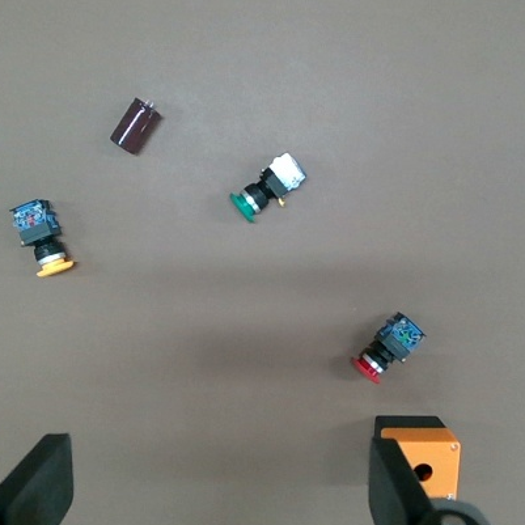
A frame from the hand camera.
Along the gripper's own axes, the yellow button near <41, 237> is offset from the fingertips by 21.3 cm left, 4.4 cm up and 37.5 cm forward.
